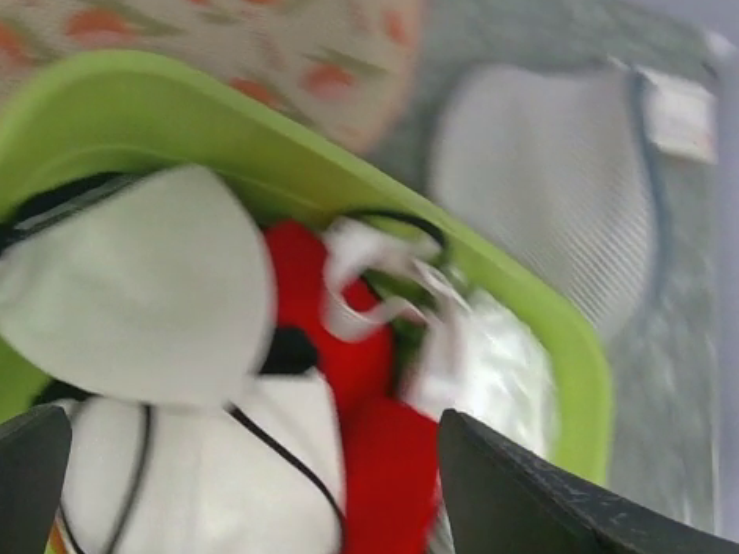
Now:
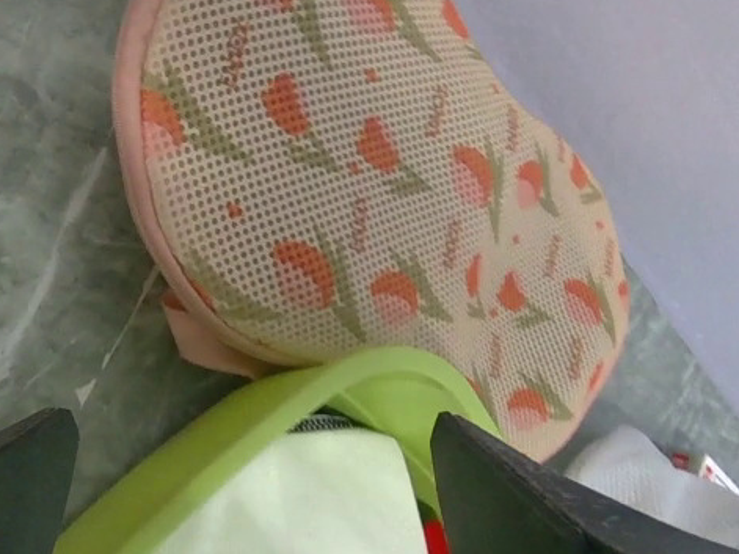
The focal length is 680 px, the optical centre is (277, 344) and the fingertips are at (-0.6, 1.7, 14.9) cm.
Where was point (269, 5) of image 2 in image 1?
out of view
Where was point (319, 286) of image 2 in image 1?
[10, 50]
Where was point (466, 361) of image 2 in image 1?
[228, 64]
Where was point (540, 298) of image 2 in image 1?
out of view
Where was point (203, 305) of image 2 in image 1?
out of view
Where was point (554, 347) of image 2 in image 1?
[332, 17]
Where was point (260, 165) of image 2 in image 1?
out of view
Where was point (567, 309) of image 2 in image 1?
out of view
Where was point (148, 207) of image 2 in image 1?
out of view
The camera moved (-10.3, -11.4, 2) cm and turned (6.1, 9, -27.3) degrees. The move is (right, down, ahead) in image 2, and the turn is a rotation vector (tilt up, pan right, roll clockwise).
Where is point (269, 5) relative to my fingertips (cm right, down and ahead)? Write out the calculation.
Match in image 1: out of view, so can't triangulate
Depth ~ 22.6 cm
Right of the camera = (x - centre x) * depth / focal length = (269 - 277) * 22.6 / 680 = -0.3 cm
Down from the camera = (y - centre y) * depth / focal length = (5 - 344) * 22.6 / 680 = -11.3 cm
From the fingertips = (right, down, depth) - fingertips = (-0.3, -11.3, 22.6) - (-0.6, 1.7, 14.9) = (0.3, -13.0, 7.7) cm
Between the fingers? no
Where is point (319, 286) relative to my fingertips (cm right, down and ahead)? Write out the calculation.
Match in image 1: (10, 50)
Lens distortion: small
Corrected for the turn = (10, 50) rotated by (-6.1, -9, 27.3) degrees = (54, 2)
Shift in y = 2 - 286 = -284 px
Pixels from centre = 2 - 344 = -342 px
Depth = (focal length * move down - pixels from centre * move ahead) / shift = (680 * (-11.4) - (-342) * 2) / (-284) = (-7752 - (-684)) / (-284) = -7068 / (-284) = 24.9 cm
Right of the camera = (x - centre x) * depth / focal length = (319 - 277) * 24.9 / 680 = 1.5 cm
Down from the camera = (y - centre y) * depth / focal length = (286 - 344) * 24.9 / 680 = -2.1 cm
From the fingertips = (right, down, depth) - fingertips = (1.5, -2.1, 24.9) - (-0.6, 1.7, 14.9) = (2.1, -3.8, 10.0) cm
Between the fingers? no
